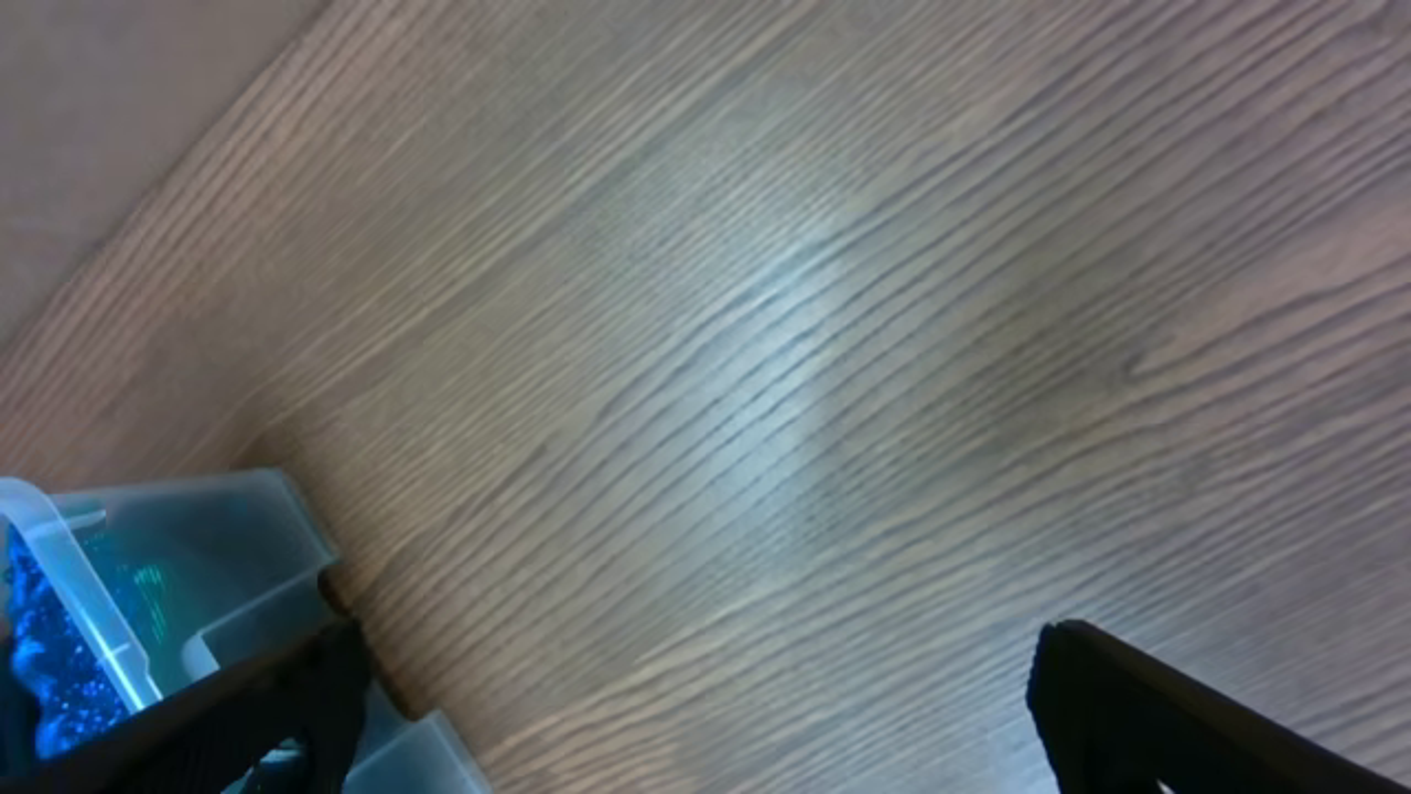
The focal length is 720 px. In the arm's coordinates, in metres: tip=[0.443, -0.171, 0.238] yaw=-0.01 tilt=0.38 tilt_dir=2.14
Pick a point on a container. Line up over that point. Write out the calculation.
Container: pixel (184, 563)
Spot straight below the gripper: (815, 412)
Error right in the picture ≈ -0.282 m
Error up in the picture ≈ -0.071 m
Picture right, in the arm's axes = (cos(yaw), sin(yaw)) = (cos(-0.01), sin(-0.01)) = (1.000, -0.010)
Picture up, in the arm's axes = (-sin(yaw), cos(yaw)) = (0.010, 1.000)
Move = error right · picture right + error up · picture up = -0.282 · (1.000, -0.010) + (-0.071) · (0.010, 1.000) = (-0.283, -0.068) m
New position = tip + move = (0.443, -0.171) + (-0.283, -0.068) = (0.160, -0.239) m
Distance to move = √((-0.283)² + (-0.068)²) = 0.291 m
Lined up already (within 0.02 m)? 0.291 ≥ 0.02, so no
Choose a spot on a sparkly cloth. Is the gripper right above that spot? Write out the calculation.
Sparkly cloth: pixel (56, 669)
Spot straight below the gripper: (815, 412)
Error right in the picture ≈ -0.309 m
Error up in the picture ≈ -0.107 m
Picture right, in the arm's axes = (cos(yaw), sin(yaw)) = (cos(-0.01), sin(-0.01)) = (1.000, -0.010)
Picture up, in the arm's axes = (-sin(yaw), cos(yaw)) = (0.010, 1.000)
Move = error right · picture right + error up · picture up = -0.309 · (1.000, -0.010) + (-0.107) · (0.010, 1.000) = (-0.310, -0.104) m
New position = tip + move = (0.443, -0.171) + (-0.310, -0.104) = (0.133, -0.275) m
Distance to move = √((-0.310)² + (-0.104)²) = 0.327 m
Lined up (within 0.02 m)? 0.327 ≥ 0.02, so no
